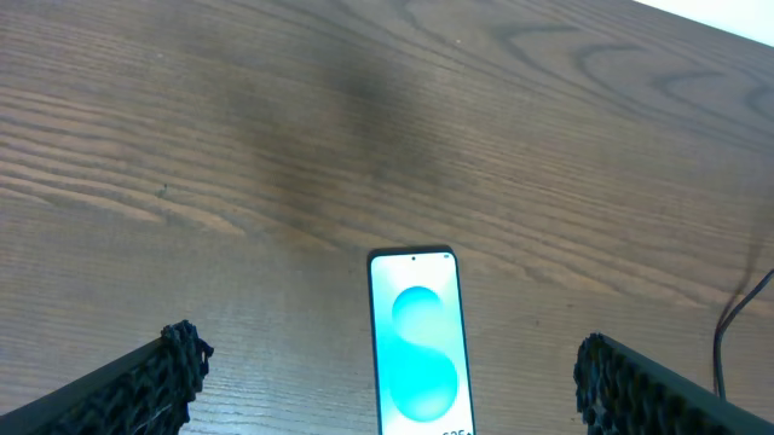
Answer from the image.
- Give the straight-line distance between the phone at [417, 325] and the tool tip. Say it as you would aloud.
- twenty-two centimetres
